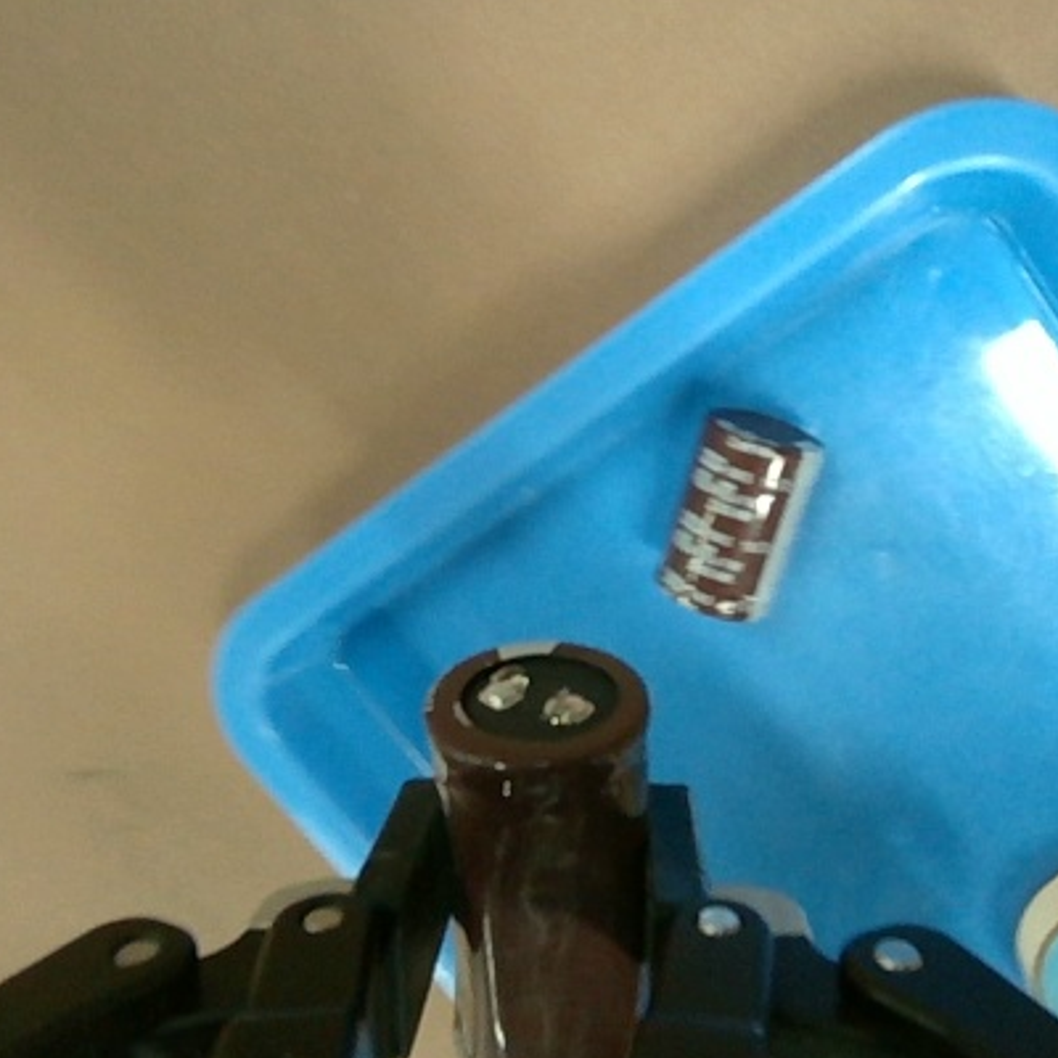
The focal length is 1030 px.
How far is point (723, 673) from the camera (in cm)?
28.6
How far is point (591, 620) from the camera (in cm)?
28.6
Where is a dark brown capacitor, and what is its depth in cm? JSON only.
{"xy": [538, 879], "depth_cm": 12.9}
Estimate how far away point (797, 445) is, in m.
0.239
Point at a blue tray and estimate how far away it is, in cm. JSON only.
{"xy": [548, 443], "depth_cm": 24.2}
